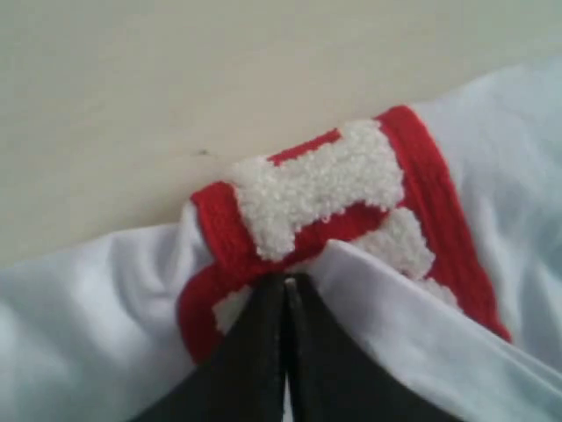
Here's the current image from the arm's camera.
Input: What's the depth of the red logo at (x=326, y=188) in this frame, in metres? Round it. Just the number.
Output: 0.12
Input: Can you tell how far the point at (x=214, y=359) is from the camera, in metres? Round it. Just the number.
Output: 0.08
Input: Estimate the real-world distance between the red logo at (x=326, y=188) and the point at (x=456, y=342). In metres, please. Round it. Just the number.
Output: 0.06
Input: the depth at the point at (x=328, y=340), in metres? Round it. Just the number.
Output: 0.08
